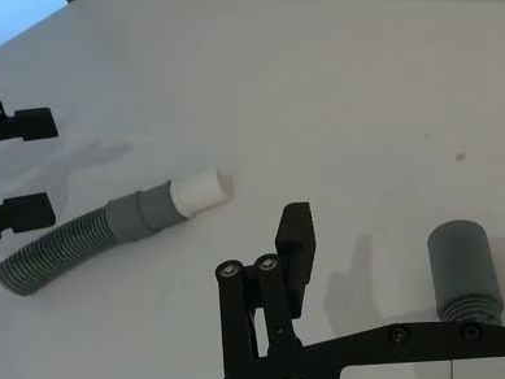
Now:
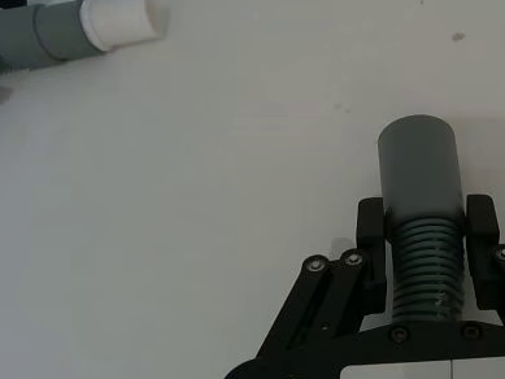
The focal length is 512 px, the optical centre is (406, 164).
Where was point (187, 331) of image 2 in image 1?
out of view
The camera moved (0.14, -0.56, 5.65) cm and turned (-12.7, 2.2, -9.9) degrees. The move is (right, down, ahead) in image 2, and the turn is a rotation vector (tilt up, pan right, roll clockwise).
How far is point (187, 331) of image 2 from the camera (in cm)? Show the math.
In image 1: out of view, so can't triangulate
Depth by eye ≈ 16.5 cm
